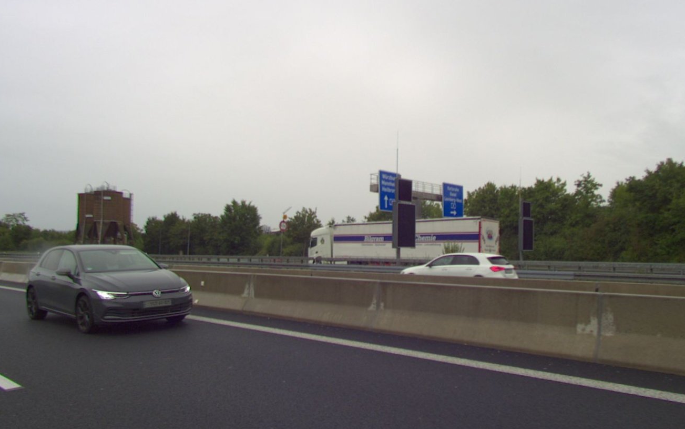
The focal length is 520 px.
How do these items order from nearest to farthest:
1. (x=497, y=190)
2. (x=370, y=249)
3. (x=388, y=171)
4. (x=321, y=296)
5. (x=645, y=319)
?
(x=645, y=319) → (x=321, y=296) → (x=370, y=249) → (x=388, y=171) → (x=497, y=190)

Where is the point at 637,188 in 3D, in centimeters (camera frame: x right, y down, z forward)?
(2945, -249, 5129)

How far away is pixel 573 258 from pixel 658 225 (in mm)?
9946

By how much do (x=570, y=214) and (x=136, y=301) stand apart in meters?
59.8

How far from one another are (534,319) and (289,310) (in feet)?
15.5

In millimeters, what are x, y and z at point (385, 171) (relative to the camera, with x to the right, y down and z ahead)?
(3837, -3638, 46493)

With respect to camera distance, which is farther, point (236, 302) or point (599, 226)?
point (599, 226)

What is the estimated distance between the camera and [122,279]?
385 inches

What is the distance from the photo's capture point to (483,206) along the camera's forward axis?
72.6 m

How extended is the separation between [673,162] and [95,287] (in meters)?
55.4

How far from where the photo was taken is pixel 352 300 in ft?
29.3

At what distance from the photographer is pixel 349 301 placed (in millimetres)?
8969

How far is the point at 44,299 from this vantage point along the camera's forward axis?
1014 cm

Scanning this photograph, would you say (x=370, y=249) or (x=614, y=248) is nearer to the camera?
(x=370, y=249)

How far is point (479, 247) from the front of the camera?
33920mm

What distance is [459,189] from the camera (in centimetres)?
5554

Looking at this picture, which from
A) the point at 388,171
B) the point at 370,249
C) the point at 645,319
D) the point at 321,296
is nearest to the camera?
the point at 645,319

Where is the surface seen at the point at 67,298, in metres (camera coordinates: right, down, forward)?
(-4.88, 1.45, 9.46)

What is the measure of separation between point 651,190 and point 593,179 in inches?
439

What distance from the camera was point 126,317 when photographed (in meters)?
9.77

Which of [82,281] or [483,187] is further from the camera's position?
[483,187]

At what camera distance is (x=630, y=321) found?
5985 mm

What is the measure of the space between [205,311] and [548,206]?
58578 millimetres
